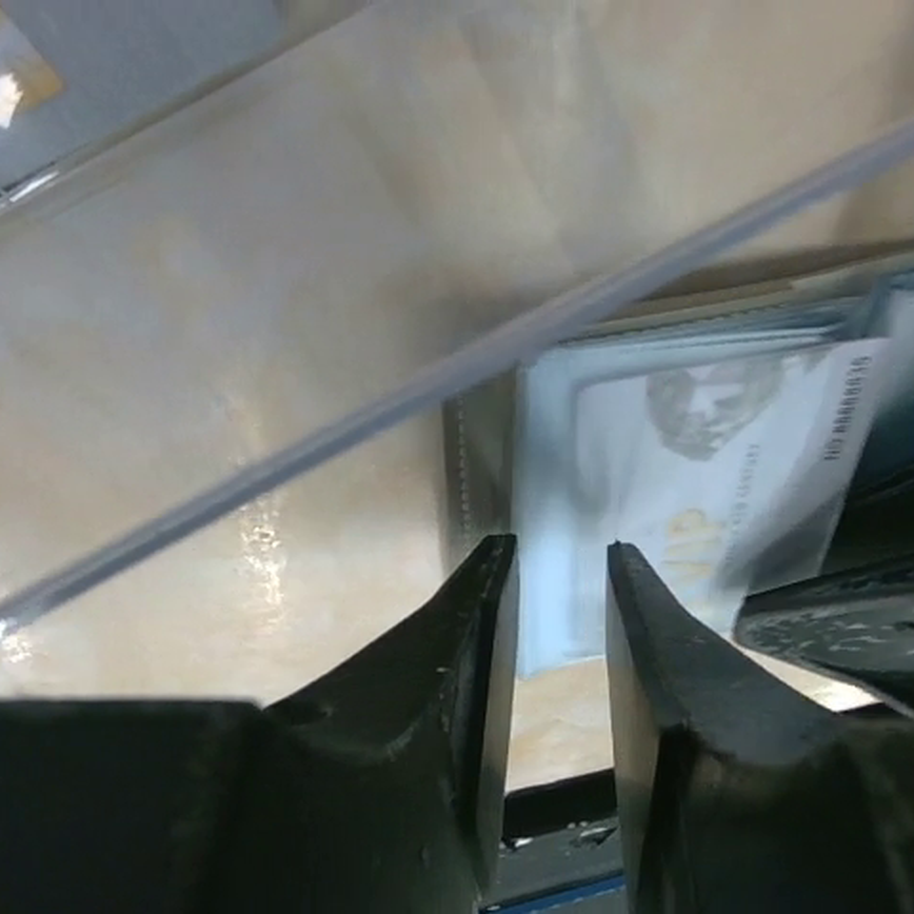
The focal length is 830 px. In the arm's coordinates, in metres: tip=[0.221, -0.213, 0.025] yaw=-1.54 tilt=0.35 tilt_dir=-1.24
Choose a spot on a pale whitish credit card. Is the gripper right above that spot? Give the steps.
Pale whitish credit card: pixel (701, 456)
Where the gripper would land: (544, 536)
Offset right in the image ≈ 0.029 m
Offset up in the image ≈ 0.014 m
Image right, in the arm's axes = (cos(yaw), sin(yaw)) = (cos(-1.54), sin(-1.54)) = (0.031, -1.000)
Image up, in the arm's axes = (-sin(yaw), cos(yaw)) = (1.000, 0.031)
Move = offset right × image right + offset up × image up = 0.029 × (0.031, -1.000) + 0.014 × (1.000, 0.031) = (0.015, -0.029) m
New position = tip + move = (0.221, -0.213) + (0.015, -0.029) = (0.236, -0.242) m
Length of the move = √(0.015² + (-0.029)²) = 0.033 m
Lined up (within 0.02 m)? 0.033 ≥ 0.02, so no
